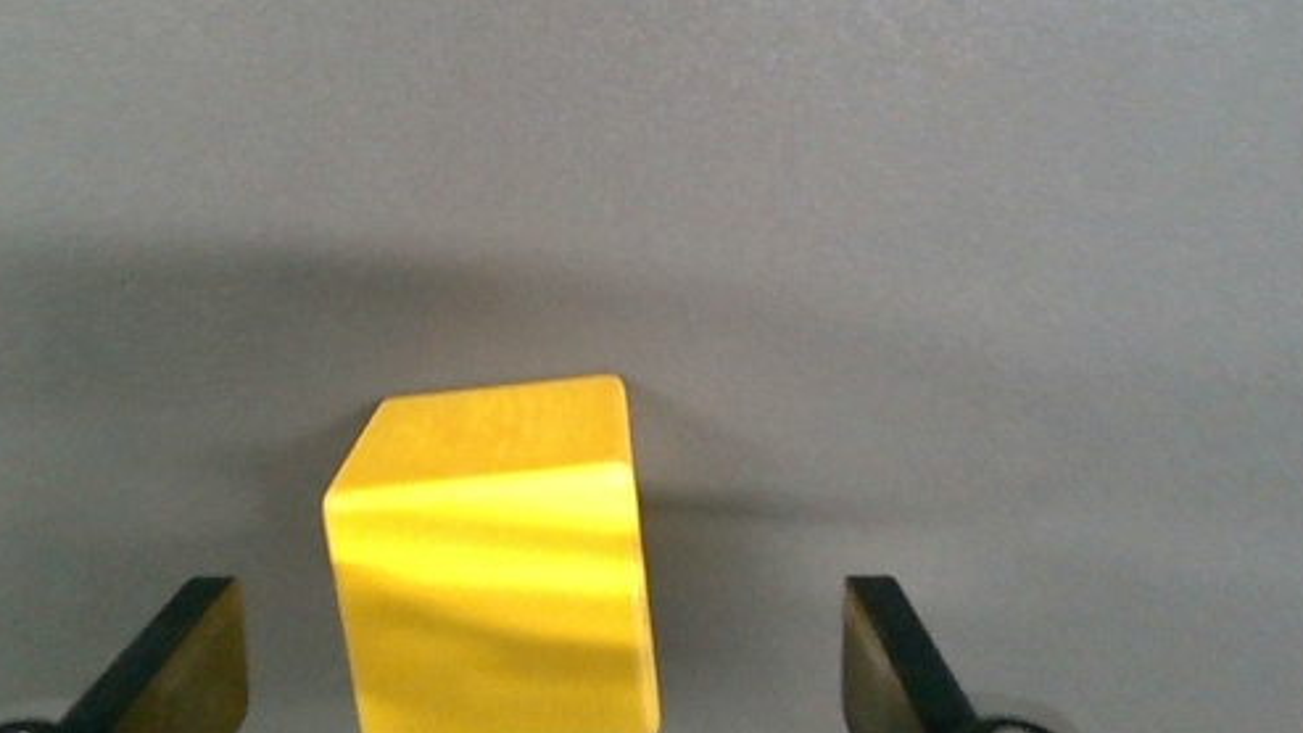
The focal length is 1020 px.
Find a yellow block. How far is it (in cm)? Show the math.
Location: (481, 504)
Endpoints: (338, 590), (642, 557)
Size in the image = sqrt((642 - 338)^2 + (590 - 557)^2) = 306 px
True size ≈ 4.6 cm
Distance from the camera = focal length * true size / size in the image = 1020 * 4.6 / 306 = 15.3 cm
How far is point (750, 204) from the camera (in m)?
0.204
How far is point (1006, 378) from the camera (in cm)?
21.1
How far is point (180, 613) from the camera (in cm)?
13.7
